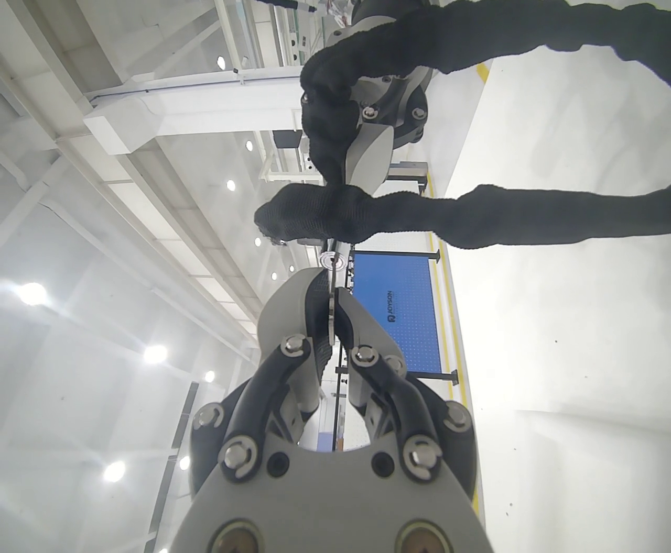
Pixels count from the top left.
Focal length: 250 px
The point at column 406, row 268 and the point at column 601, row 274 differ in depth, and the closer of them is the point at column 601, row 274.
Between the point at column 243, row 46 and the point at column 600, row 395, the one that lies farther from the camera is the point at column 243, row 46.
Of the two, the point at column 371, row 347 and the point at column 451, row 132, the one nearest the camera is the point at column 371, row 347.
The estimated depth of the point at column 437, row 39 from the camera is ninety-four millimetres.
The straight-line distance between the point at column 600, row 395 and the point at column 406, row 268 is two thousand nine hundred twenty millimetres.
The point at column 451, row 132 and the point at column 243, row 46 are three thousand eight hundred thirty millimetres apart.
